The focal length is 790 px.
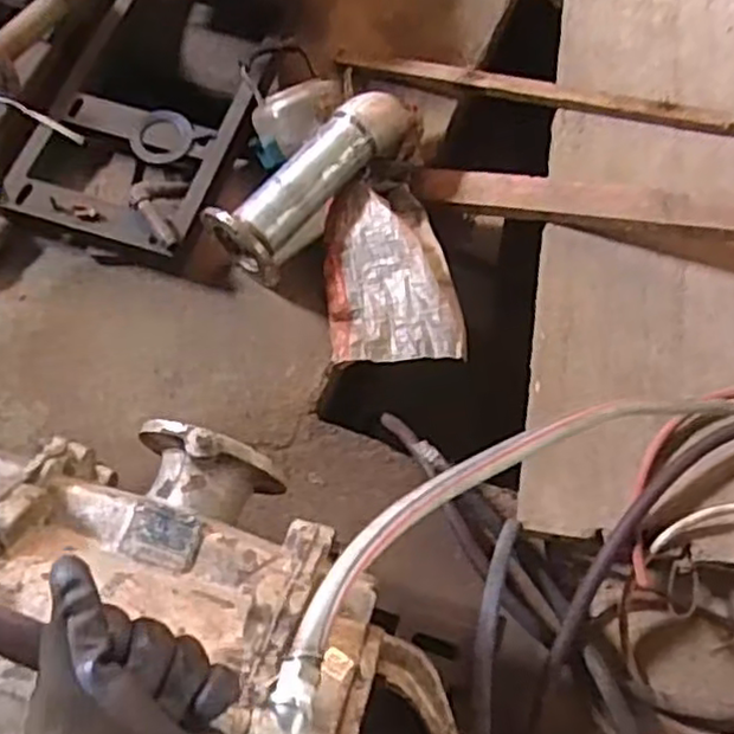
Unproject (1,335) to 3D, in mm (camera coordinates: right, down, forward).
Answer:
(-720, -63, 1569)

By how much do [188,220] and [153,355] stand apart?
295 mm

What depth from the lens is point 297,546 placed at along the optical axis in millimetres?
938

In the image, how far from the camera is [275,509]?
1422mm

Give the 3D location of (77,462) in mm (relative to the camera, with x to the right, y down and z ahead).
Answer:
(-356, 117, 981)

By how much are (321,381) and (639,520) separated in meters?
0.617

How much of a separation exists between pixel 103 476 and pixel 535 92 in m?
1.228

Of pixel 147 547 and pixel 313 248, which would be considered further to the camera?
pixel 313 248

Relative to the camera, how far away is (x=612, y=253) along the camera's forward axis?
60.66 inches

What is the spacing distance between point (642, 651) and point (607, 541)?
0.199 metres

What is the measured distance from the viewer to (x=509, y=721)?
4.210 feet

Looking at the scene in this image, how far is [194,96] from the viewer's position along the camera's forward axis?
1859 mm

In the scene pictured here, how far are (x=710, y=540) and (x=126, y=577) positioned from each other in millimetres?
928

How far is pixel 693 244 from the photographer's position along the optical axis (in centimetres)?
149.1

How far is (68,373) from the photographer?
5.048 ft

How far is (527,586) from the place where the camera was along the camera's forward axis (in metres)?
1.337

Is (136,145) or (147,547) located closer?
(147,547)

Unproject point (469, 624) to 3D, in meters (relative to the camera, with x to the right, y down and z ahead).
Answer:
(0.163, 0.409, 1.263)

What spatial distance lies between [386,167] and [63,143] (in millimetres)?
677

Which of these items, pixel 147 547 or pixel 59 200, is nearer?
pixel 147 547

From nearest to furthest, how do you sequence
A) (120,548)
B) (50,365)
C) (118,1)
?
1. (120,548)
2. (50,365)
3. (118,1)

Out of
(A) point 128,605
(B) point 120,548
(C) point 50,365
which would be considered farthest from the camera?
(C) point 50,365

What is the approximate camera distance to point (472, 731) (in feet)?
3.798
